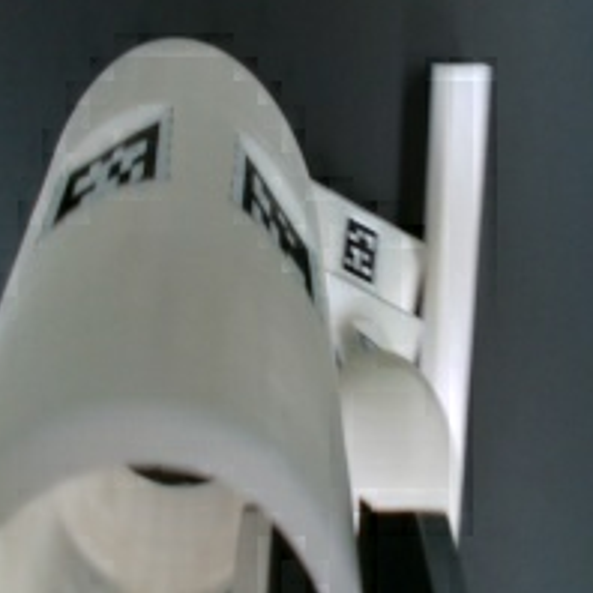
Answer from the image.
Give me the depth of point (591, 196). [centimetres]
Point (591, 196) appears at a camera distance of 29.5 cm.
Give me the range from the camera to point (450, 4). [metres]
The distance between the lens and point (450, 4) is 0.272 m.
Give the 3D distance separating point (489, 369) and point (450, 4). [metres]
The distance of point (489, 369) from point (450, 4) is about 0.134 m.
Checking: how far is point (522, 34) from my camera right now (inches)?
Relative to the camera, point (522, 34) sits at a depth of 10.9 in.
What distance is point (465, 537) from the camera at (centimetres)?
The distance between the lens and point (465, 537) is 33.0 cm.
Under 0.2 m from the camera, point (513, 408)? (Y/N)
N
